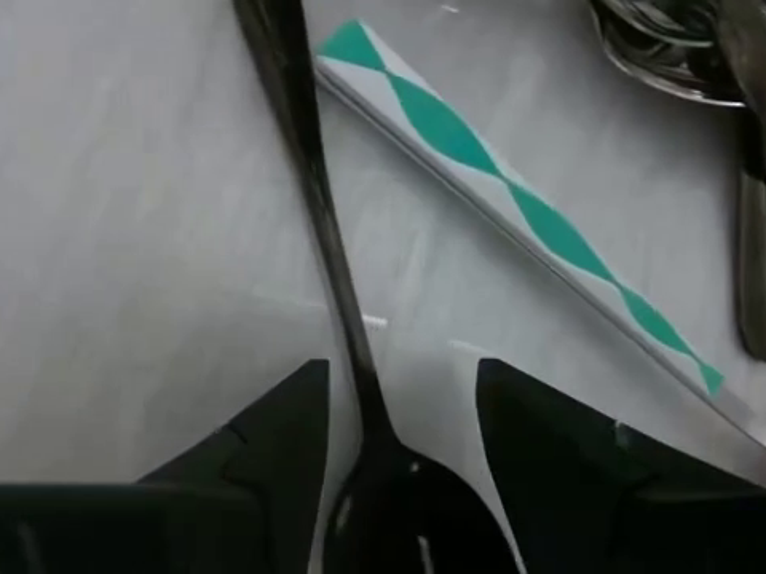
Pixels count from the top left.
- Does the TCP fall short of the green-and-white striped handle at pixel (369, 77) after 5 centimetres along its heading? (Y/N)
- N.
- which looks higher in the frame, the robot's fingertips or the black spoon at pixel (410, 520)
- The robot's fingertips.
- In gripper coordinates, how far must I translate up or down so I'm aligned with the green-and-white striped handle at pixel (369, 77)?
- 6.0 centimetres up.
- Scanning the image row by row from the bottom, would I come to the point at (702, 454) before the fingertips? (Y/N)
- Y.
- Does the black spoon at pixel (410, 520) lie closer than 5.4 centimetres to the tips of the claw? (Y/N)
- Y.
